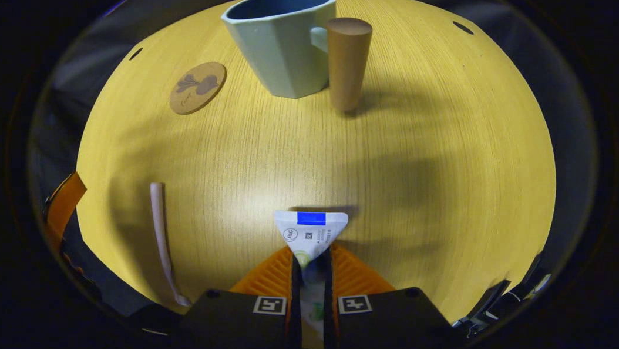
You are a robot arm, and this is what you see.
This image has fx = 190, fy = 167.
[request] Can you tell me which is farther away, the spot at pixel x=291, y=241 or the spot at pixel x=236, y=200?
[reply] The spot at pixel x=236, y=200.
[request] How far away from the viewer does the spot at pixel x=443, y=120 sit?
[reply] 152 mm.
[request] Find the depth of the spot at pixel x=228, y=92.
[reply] 177 mm.
